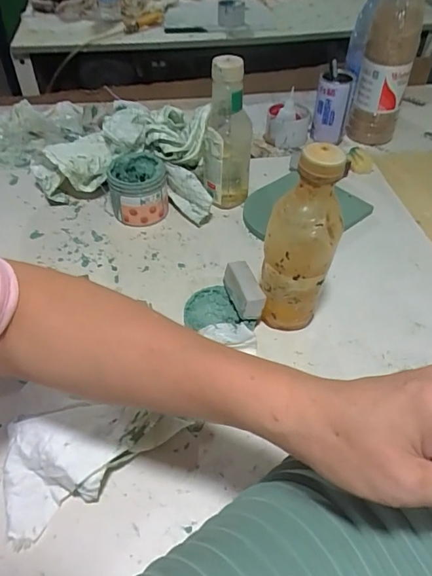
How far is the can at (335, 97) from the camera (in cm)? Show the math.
Edge pixels: (336, 59), (319, 141)
True span ≈ 14.8 cm
Apparent span = √((336 − 319)² + (141 − 59)²) = 84 px
Focal length ≈ 440 px
Depth = focal length × true span ÷ apparent span = 440 × 14.8 ÷ 84 = 77.5 cm
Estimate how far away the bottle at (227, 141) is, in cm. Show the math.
Edge pixels: (234, 55), (223, 209)
True span ≈ 21.5 cm
Apparent span = √((234 − 223)² + (209 − 55)²) = 154 px
Depth = focal length × true span ÷ apparent span = 440 × 21.5 ÷ 154 = 61.4 cm
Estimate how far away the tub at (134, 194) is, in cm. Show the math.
Edge pixels: (137, 152), (137, 226)
True span ≈ 10.8 cm
Apparent span = 226 − 152 = 74 px
Depth = focal length × true span ÷ apparent span = 440 × 10.8 ÷ 74 = 64.2 cm
